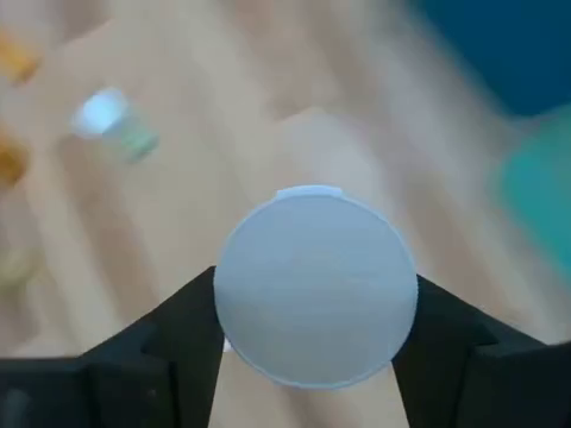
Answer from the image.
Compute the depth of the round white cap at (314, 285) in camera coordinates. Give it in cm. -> roughly 8.3 centimeters
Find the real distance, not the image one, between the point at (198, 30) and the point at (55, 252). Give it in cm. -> roughly 21.4 centimeters
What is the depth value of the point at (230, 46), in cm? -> roughly 30.8 centimeters
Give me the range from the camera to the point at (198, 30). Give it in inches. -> roughly 12.3 inches
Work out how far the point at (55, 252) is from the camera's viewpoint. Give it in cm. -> roughly 29.4 centimeters
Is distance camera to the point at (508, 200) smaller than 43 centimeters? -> yes
